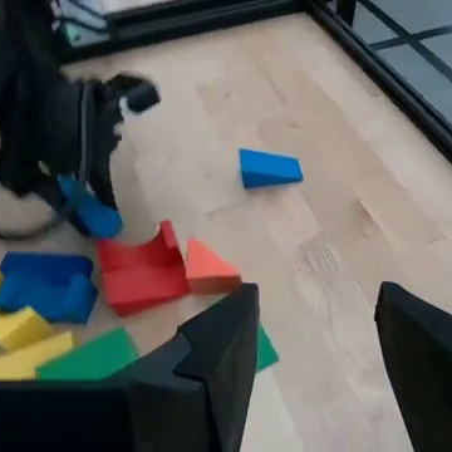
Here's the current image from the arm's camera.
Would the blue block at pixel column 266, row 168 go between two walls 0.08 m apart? Yes
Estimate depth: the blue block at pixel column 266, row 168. Roughly 0.391 m.
